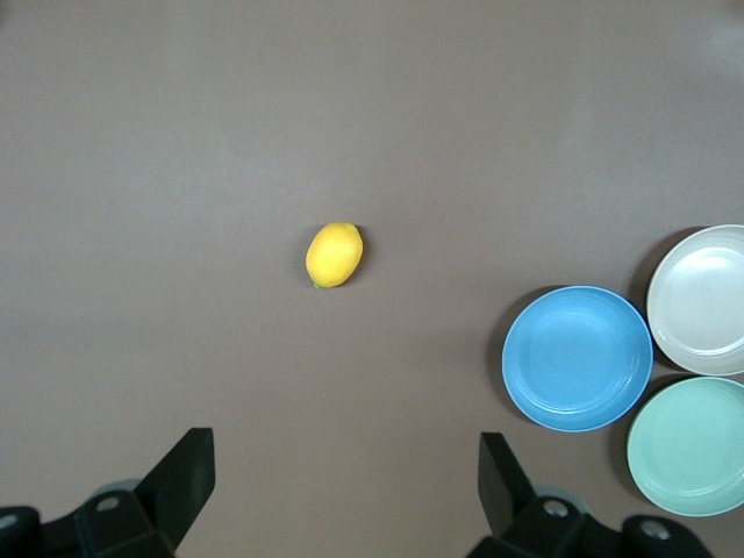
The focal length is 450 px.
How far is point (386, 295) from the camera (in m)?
0.606
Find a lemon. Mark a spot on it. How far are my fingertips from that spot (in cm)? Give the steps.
Where the fingertips would meet: at (347, 454), depth ≈ 16.4 cm
Lemon: at (334, 252), depth ≈ 53.7 cm
Forward = object depth - fingertip depth = 53.7 - 16.4 = 37.3 cm
Right of the fingertips ≈ -3.9 cm
Down from the fingertips ≈ -9.9 cm
Straight-line distance = sqrt(forward^2 + right^2 + down^2) = sqrt(37.3^2 + (-3.9)^2 + (-9.9)^2) = 38.8 cm
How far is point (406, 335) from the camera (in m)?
0.612
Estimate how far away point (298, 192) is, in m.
0.594
